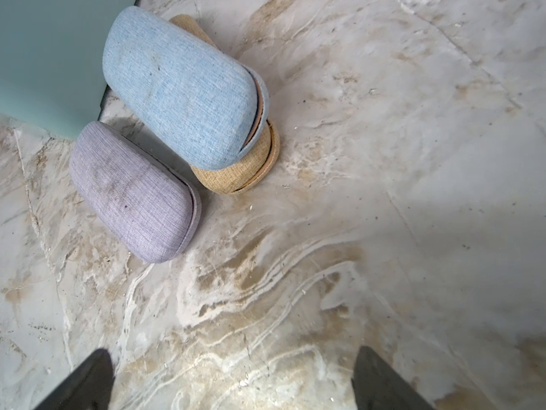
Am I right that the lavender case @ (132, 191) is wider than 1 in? yes
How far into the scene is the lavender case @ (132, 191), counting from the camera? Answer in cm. 20.4 cm
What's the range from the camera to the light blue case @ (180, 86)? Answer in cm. 16.2 cm
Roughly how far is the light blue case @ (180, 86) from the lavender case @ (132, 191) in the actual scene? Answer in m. 0.081 m
